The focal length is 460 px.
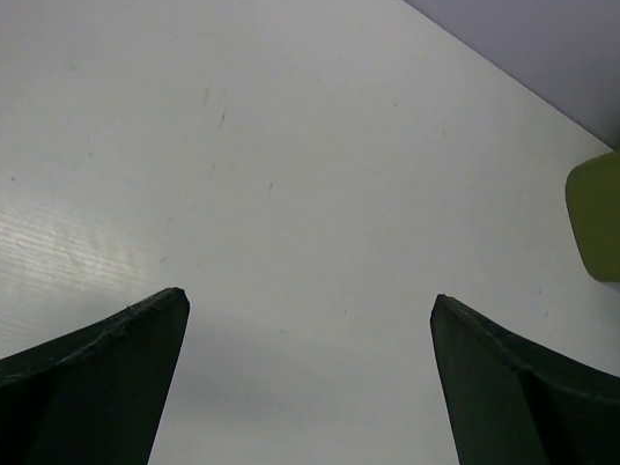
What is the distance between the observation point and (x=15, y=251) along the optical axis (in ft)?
1.267

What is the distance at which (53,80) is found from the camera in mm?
415

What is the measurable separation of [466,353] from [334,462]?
0.434 m

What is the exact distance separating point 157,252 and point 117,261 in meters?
0.036

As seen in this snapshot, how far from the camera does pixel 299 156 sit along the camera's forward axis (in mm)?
508

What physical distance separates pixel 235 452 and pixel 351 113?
0.392 meters

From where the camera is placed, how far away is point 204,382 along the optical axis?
436mm

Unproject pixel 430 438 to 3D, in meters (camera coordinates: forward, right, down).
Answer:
(0.539, 0.148, 0.252)

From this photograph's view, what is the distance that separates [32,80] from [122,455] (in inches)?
16.02

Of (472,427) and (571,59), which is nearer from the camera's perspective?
(472,427)

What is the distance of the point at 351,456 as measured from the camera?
1.615 feet

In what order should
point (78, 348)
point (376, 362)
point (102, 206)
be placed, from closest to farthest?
point (78, 348) → point (102, 206) → point (376, 362)

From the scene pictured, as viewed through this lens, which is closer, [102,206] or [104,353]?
[104,353]

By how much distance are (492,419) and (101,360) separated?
0.084m

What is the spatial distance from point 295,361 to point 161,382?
36.1 cm

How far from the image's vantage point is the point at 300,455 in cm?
46.8

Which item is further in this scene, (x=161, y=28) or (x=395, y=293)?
(x=395, y=293)

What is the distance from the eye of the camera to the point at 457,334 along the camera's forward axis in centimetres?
11.8

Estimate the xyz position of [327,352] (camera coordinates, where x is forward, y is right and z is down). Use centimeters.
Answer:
(49.5, 2.0, 13.2)

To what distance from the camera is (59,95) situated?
416mm

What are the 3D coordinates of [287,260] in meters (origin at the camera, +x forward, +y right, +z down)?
(0.487, -0.024, 0.031)

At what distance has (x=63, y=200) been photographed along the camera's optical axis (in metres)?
0.406

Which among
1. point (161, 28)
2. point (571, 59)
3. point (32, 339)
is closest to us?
point (32, 339)
